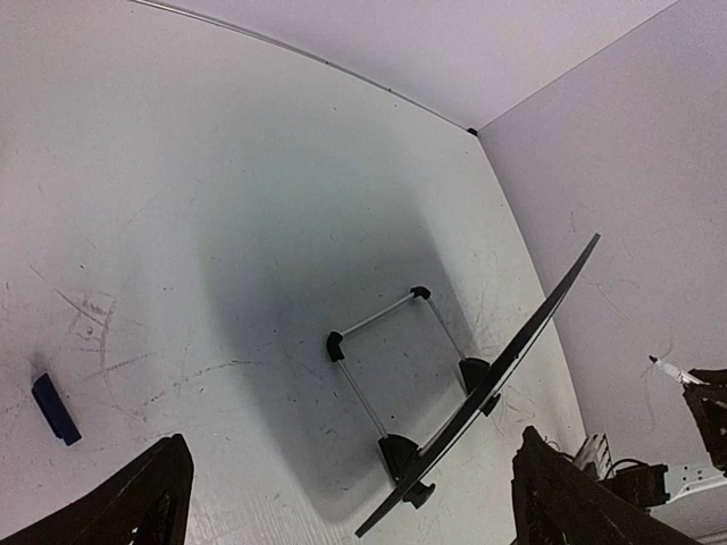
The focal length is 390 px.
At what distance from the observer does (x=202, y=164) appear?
1.024 ft

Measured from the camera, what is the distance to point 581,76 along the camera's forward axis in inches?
26.59

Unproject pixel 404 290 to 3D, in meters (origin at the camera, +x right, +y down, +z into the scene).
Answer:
(0.056, 0.027, 0.424)

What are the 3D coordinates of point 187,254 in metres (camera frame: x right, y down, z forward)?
(-0.124, -0.008, 0.272)

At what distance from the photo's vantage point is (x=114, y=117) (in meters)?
0.27

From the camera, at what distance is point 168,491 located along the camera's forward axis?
0.08 m

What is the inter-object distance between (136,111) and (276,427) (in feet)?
0.94

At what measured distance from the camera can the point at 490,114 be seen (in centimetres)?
80.7

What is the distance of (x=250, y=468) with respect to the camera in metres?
0.23

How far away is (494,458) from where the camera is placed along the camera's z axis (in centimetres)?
41.2

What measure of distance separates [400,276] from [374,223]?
0.07 meters

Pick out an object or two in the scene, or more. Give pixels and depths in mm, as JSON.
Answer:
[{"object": "whiteboard", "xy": [511, 346], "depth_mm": 141}, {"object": "cap", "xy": [55, 409], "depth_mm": 165}]

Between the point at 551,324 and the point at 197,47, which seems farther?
the point at 551,324

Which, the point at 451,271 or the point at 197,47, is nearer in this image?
the point at 197,47

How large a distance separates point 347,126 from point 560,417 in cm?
58.7

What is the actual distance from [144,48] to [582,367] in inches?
34.60

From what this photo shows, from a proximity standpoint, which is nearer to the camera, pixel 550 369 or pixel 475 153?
pixel 550 369

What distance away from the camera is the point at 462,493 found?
1.161 feet
